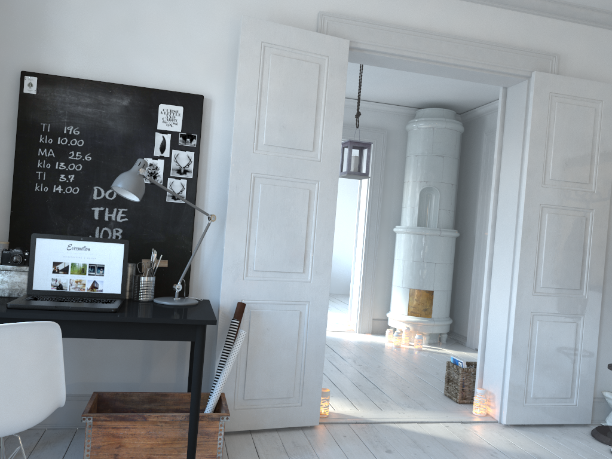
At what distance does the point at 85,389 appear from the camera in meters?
2.96

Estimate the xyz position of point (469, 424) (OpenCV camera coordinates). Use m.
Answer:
(1.08, 1.23, 3.50)

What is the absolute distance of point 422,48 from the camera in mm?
3325

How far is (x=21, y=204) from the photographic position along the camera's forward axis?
9.20 feet

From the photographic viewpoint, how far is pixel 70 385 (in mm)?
2942

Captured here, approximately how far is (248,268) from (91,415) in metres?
1.09

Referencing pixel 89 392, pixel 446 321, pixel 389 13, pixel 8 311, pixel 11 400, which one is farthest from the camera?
pixel 446 321

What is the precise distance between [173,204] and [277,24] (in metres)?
1.17

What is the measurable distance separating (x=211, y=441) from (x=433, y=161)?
446 cm

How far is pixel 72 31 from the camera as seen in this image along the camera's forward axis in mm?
2890

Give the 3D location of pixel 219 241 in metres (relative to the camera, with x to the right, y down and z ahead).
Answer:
(-0.51, 0.01, 3.11)

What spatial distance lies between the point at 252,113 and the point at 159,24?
737mm

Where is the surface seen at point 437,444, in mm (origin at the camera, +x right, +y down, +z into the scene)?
(772, 1202, 3105)

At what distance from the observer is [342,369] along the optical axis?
4.67 m

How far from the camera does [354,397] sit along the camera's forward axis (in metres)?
3.90

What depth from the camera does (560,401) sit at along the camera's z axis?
3.59 meters

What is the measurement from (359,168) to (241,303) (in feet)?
7.27

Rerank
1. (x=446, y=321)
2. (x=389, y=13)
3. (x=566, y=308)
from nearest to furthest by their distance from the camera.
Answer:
(x=389, y=13) < (x=566, y=308) < (x=446, y=321)

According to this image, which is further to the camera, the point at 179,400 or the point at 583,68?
the point at 583,68

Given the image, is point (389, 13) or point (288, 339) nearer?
point (288, 339)

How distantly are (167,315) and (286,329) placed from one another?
2.96 feet

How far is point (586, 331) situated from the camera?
3.61 metres
